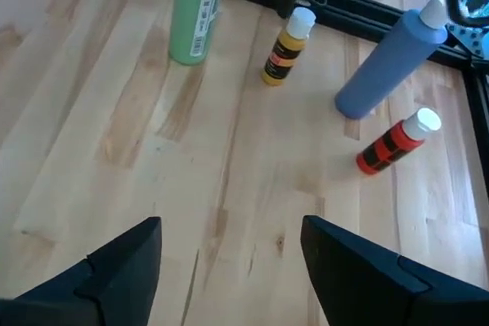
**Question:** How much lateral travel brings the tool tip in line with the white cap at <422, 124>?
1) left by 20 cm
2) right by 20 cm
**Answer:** 2

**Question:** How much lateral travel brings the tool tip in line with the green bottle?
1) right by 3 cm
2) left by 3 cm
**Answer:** 2

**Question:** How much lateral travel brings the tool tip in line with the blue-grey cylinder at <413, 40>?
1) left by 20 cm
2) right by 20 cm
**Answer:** 2

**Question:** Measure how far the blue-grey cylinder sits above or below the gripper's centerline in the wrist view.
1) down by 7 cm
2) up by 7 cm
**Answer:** 2

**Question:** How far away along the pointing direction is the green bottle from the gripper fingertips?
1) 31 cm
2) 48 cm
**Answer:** 1

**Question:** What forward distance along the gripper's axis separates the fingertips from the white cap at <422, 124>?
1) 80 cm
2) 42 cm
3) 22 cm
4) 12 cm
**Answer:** 3

